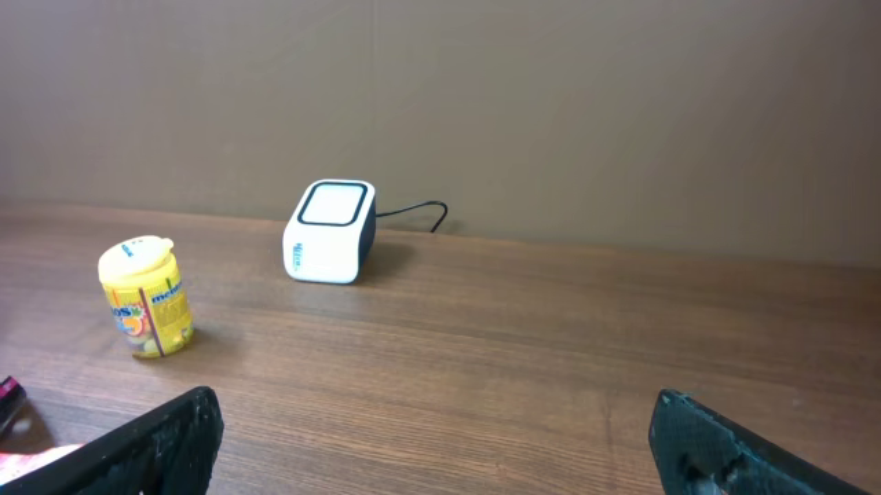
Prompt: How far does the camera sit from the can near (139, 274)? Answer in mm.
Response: 363

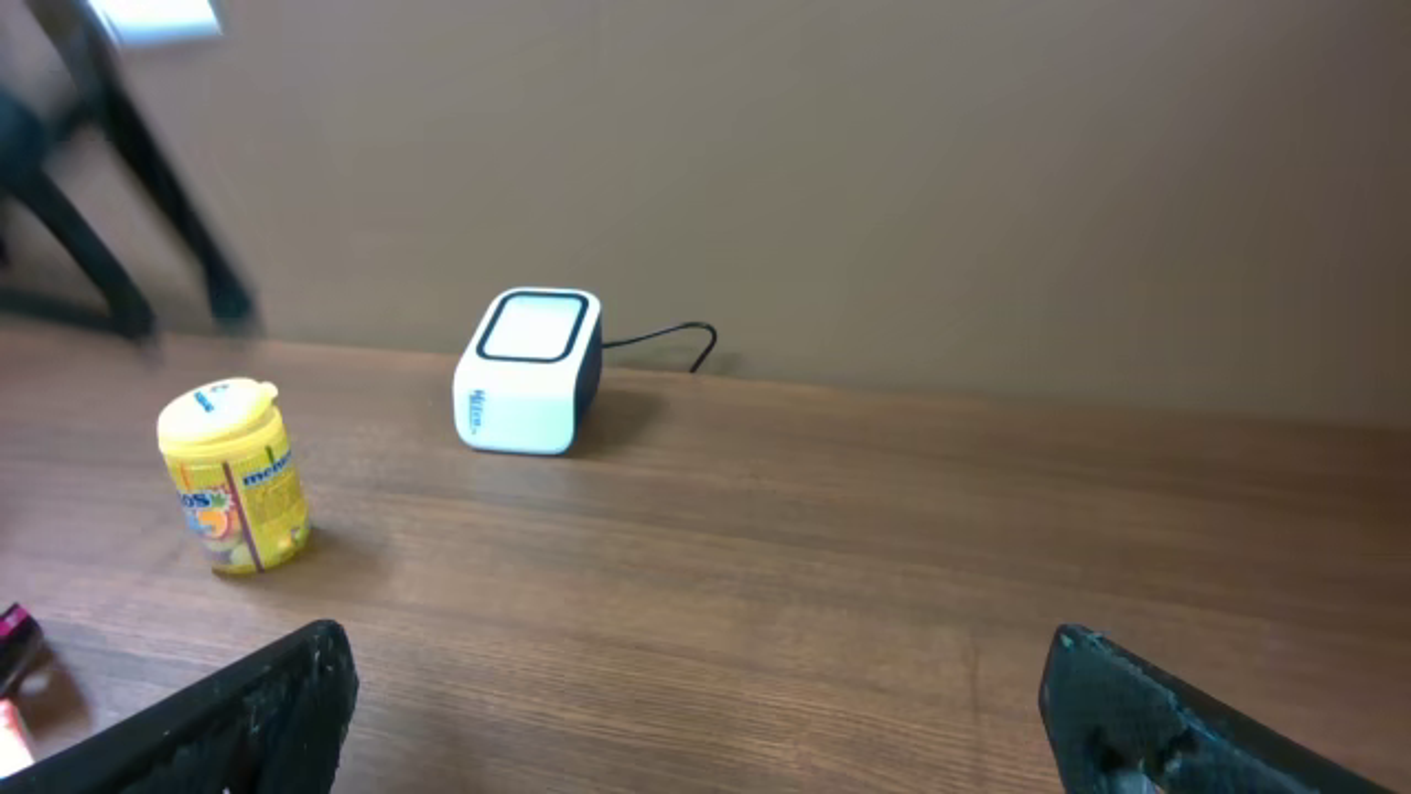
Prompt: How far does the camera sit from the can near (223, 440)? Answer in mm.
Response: 363

